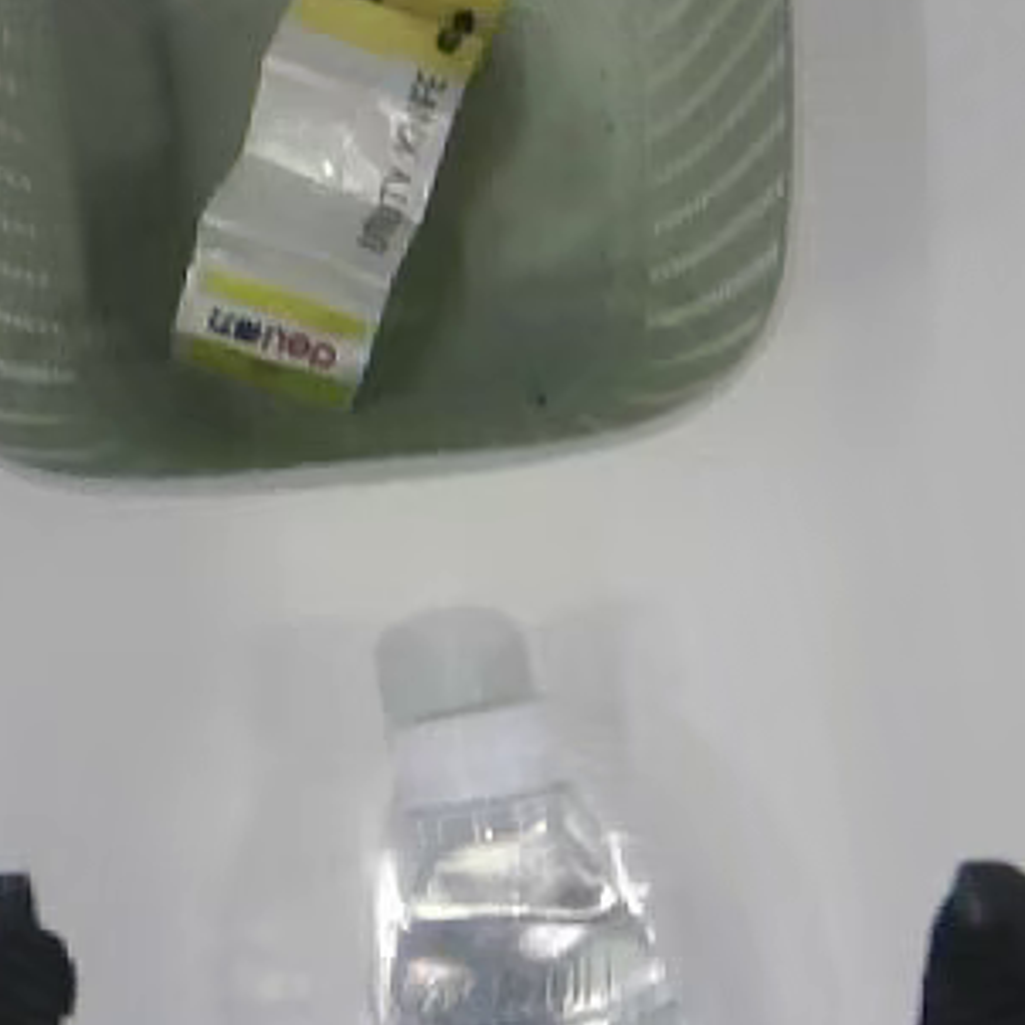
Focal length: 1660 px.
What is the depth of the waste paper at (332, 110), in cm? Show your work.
Actual size ≈ 3.9 cm
Opposite edges: (258, 82), (445, 154)
Apparent size = √((445 - 258)² + (154 - 82)²) = 200 px
Distance = focal length · actual size / apparent size = 1660 · 3.9 / 200 = 32.4 cm
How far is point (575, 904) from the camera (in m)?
0.31
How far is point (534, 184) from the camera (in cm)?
36.2
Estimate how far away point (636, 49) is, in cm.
35.9
